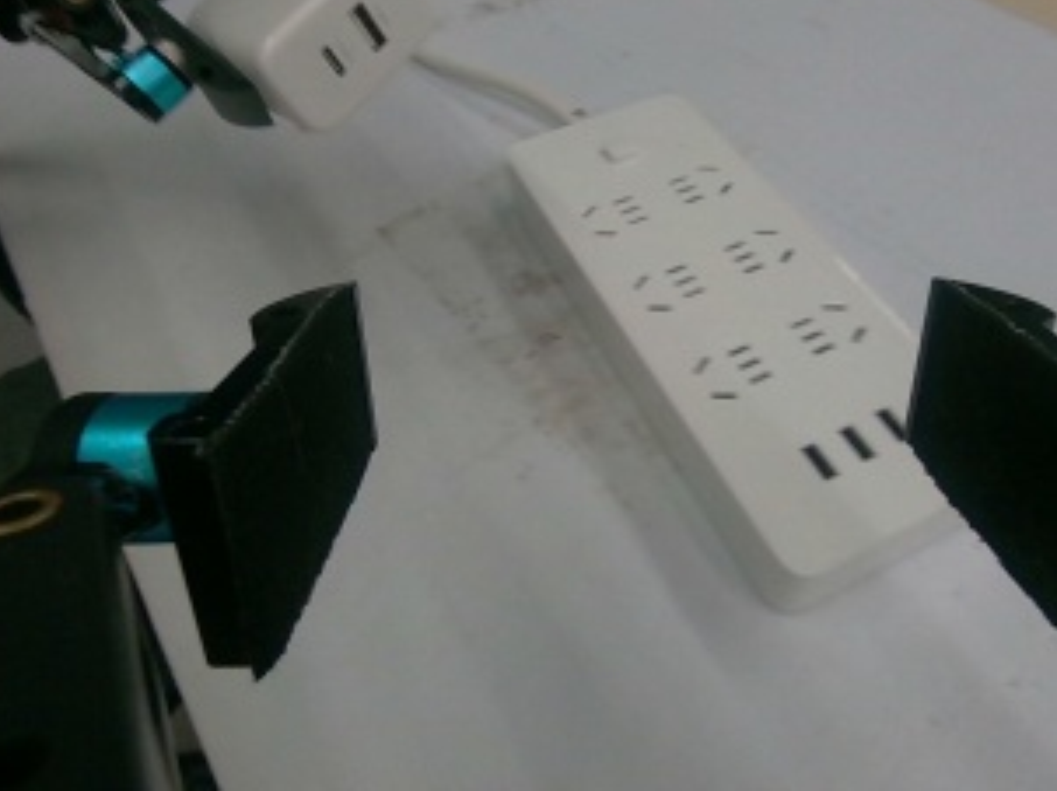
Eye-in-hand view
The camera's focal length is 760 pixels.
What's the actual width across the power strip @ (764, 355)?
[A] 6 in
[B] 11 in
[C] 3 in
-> C
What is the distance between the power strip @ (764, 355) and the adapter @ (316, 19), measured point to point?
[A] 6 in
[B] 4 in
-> A
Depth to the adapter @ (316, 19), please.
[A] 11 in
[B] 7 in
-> B
